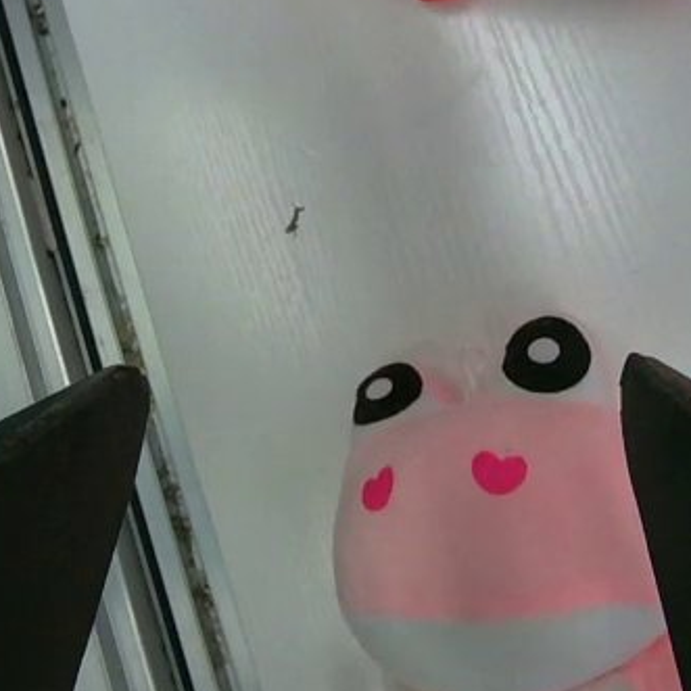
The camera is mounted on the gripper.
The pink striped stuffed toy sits 9.2 inches from the camera.
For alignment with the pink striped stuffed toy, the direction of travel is right.
